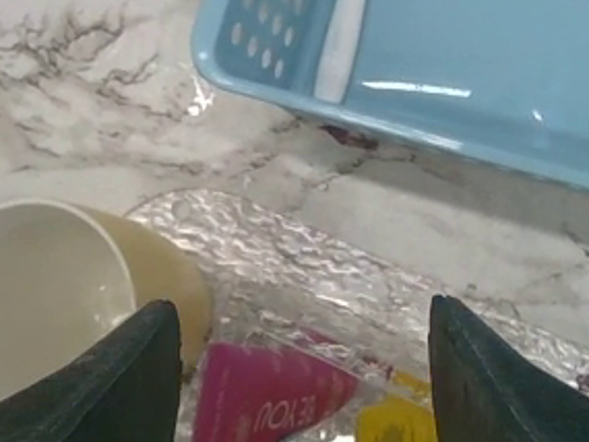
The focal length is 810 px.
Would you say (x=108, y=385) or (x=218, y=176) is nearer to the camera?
(x=108, y=385)

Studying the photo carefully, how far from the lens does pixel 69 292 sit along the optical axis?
35.9cm

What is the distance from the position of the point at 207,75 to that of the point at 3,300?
119 mm

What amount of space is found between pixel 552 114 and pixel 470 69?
4.1cm

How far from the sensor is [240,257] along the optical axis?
0.372 m

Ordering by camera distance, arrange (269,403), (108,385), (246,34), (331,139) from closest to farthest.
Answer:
(108,385) → (269,403) → (246,34) → (331,139)

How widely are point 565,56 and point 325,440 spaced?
195 millimetres

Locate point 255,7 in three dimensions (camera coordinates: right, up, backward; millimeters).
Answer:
(-15, 83, -316)

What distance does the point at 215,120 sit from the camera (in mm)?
382

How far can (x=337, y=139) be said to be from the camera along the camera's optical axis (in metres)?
0.366

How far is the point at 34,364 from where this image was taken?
32.4 cm

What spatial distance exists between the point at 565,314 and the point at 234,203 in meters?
0.154

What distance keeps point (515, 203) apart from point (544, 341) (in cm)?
6.0

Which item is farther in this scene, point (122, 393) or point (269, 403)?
point (269, 403)

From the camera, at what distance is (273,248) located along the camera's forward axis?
36.8 centimetres

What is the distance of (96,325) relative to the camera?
1.248ft

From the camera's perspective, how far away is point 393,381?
0.337 m

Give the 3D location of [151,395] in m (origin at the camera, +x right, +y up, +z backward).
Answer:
(-0.022, -0.027, -0.125)

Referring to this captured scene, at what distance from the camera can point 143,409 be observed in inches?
4.70

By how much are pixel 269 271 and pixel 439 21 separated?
13.5 centimetres

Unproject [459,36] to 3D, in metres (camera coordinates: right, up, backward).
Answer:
(0.073, 0.081, -0.352)

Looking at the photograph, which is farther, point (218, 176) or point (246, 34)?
point (218, 176)

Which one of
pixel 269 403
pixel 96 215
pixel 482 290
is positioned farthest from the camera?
pixel 482 290
